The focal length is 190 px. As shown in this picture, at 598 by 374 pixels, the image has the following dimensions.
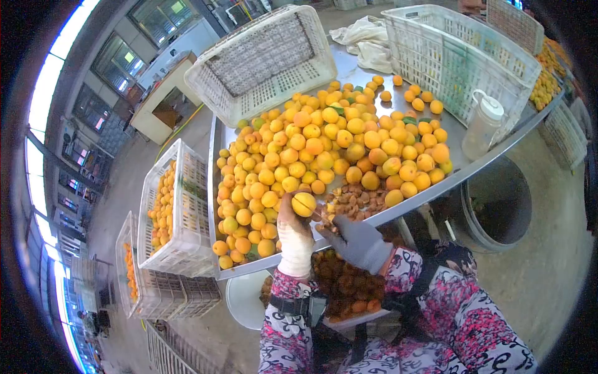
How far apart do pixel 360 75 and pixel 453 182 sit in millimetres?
548

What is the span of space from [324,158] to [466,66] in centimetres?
47.8

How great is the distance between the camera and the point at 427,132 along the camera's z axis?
1.445ft

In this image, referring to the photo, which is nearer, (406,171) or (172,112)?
(406,171)

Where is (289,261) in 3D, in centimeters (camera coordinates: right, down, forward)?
(-3.3, 12.4, 30.7)

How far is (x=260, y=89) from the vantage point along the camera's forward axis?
0.819m

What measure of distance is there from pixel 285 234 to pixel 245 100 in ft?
2.481

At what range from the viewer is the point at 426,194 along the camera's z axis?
35.9cm

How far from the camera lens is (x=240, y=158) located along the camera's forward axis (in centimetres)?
57.3

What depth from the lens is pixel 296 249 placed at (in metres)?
0.305

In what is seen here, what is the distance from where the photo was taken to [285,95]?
0.720 m

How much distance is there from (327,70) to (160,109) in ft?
7.663

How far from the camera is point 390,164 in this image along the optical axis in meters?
0.409

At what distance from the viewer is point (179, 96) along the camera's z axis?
2.078m

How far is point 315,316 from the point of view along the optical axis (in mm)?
284

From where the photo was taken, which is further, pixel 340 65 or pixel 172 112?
pixel 172 112

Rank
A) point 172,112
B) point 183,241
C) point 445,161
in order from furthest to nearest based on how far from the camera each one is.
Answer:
point 172,112, point 183,241, point 445,161

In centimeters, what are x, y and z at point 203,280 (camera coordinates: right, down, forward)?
(-58.8, 51.4, 85.3)

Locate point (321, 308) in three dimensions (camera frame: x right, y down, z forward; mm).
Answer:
(21, 210, 284)

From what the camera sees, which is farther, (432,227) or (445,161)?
(432,227)

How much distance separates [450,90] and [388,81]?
0.855ft

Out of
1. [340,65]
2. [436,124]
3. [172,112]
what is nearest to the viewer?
[436,124]

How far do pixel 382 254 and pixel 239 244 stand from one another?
36.8 cm
